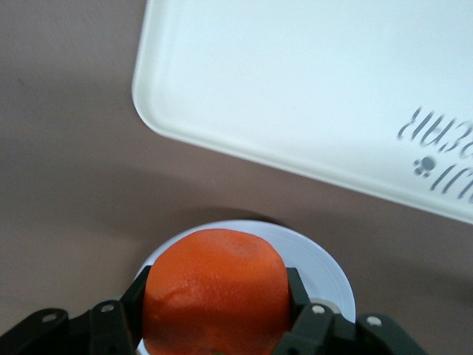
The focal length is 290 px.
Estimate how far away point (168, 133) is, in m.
0.249
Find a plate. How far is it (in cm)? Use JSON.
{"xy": [324, 279], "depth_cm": 27.1}
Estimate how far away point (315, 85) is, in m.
0.240
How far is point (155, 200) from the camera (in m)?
0.276
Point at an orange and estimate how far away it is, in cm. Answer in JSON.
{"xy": [217, 290], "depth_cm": 11.4}
